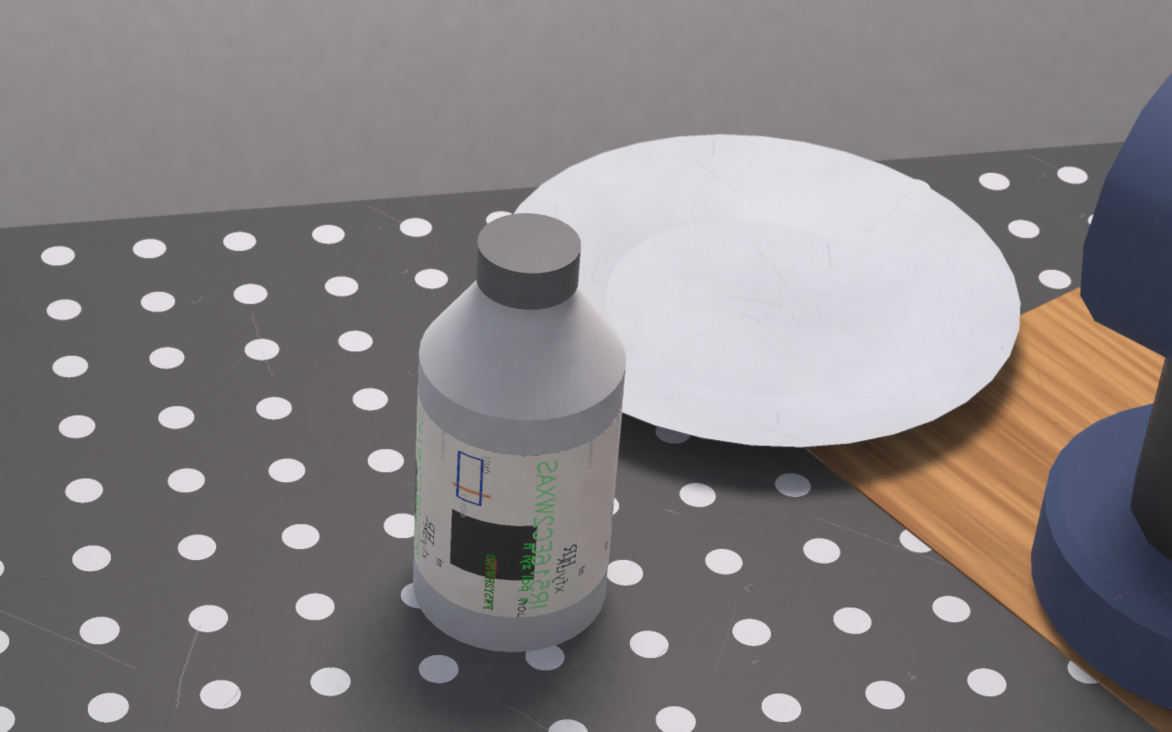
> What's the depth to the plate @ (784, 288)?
Around 947 mm.
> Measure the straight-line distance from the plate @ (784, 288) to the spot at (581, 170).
Around 94 mm.
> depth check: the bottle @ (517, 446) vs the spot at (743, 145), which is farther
The spot at (743, 145).
